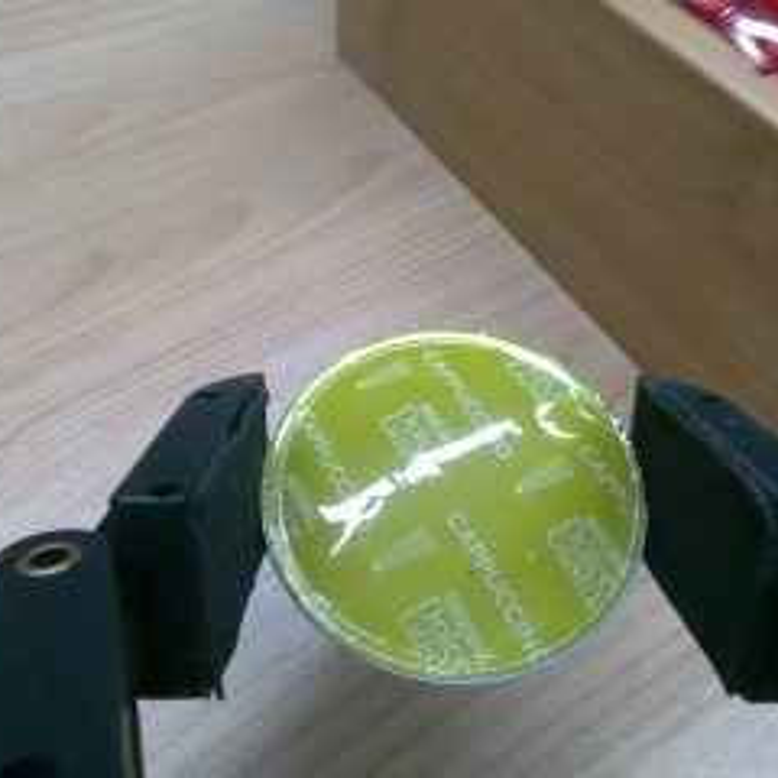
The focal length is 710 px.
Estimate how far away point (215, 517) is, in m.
0.072
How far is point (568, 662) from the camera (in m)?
0.146
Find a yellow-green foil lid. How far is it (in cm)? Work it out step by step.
Location: (452, 494)
Edges: (264, 507), (643, 507)
Size in pixels = 643 - 264 = 379 px
Physical size: about 4.6 cm
Distance from the camera = focal length * physical size / size in pixels = 710 * 4.6 / 379 = 8.6 cm
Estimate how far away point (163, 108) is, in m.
0.236
